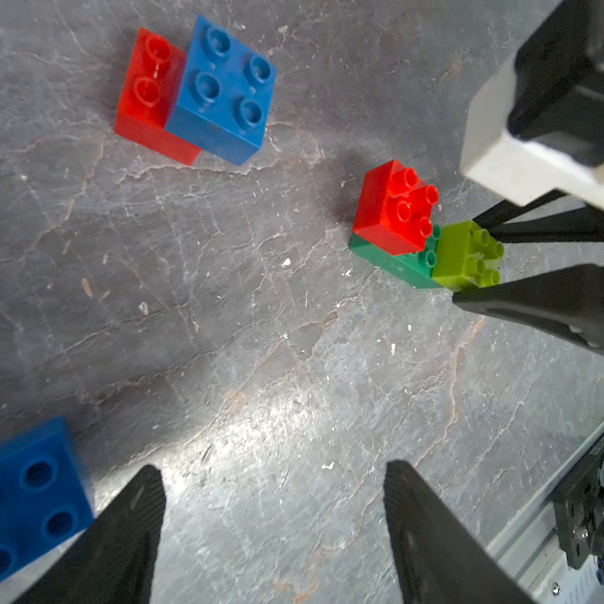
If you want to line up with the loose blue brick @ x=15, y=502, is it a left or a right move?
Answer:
Left, that's it.
